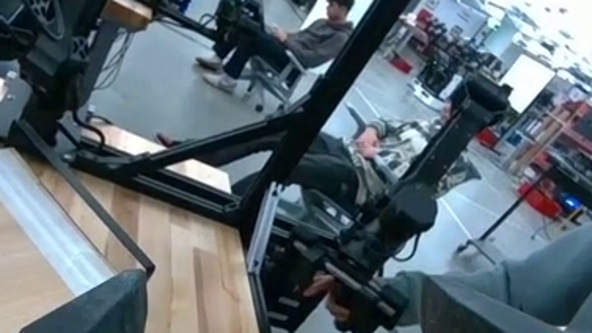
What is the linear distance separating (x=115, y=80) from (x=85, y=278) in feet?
9.959

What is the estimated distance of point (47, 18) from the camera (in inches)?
24.12

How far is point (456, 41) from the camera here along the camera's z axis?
5137 millimetres

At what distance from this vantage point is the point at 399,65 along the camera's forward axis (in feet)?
17.293

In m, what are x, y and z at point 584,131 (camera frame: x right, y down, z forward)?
(2.123, -0.249, 4.003)

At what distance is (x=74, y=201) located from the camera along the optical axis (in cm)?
69.7

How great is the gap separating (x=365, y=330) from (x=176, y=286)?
25.8 centimetres

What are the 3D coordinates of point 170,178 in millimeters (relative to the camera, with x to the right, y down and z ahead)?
(-221, 21, 875)

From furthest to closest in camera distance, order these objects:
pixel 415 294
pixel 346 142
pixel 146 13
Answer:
pixel 346 142, pixel 146 13, pixel 415 294

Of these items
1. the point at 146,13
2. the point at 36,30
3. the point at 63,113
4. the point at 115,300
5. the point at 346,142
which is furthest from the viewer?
the point at 346,142

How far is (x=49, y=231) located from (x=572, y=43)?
513.6 centimetres

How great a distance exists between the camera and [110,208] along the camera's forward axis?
736 millimetres

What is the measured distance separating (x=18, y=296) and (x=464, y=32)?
527.2cm

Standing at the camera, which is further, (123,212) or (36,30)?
(123,212)

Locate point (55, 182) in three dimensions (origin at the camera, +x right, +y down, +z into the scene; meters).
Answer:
(-0.348, 0.023, 0.705)

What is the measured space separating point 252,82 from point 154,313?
4171mm

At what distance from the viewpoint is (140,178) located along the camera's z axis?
2.684ft

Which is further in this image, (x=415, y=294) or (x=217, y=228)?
(x=217, y=228)

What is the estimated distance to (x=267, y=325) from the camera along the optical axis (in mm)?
722

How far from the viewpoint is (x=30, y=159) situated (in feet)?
2.342

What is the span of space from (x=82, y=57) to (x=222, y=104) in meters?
3.307

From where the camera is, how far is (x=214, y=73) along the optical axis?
14.534 ft

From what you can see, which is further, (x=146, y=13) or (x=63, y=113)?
(x=146, y=13)
